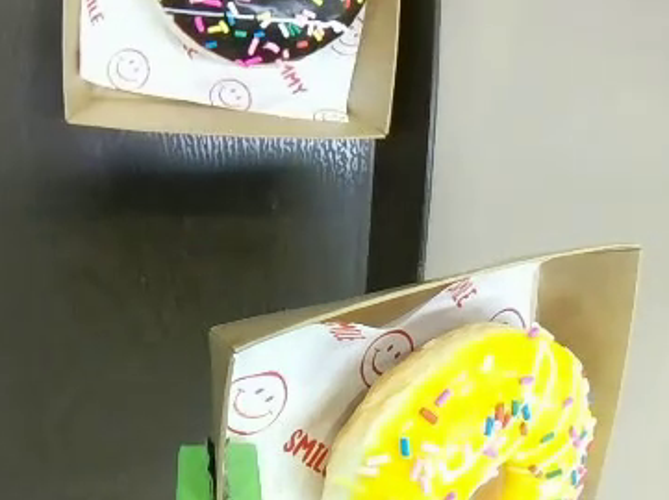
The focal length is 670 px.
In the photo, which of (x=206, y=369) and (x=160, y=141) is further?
(x=206, y=369)

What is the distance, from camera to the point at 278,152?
30.5 centimetres

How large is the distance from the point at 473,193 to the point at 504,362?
0.191 metres

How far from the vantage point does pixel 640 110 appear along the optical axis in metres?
0.368

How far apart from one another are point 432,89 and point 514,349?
6.18 inches

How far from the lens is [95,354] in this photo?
300 millimetres

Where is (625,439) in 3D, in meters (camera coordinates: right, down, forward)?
(0.204, 0.127, 0.424)

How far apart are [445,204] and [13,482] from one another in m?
0.264

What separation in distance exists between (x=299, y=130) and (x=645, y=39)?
231mm

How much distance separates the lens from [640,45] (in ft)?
1.180

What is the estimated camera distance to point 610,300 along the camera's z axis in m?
0.195

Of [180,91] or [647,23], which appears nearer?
[180,91]

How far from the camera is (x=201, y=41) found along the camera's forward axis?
25.0 cm

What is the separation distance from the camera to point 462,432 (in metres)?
0.162

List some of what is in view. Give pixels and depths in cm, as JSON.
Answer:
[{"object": "box", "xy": [580, 284], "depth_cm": 19.6}]

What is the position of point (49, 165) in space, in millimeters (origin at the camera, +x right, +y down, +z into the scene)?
(-124, -38, 275)

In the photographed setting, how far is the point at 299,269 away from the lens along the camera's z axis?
32.1 centimetres

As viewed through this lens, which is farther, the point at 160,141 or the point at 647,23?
the point at 647,23
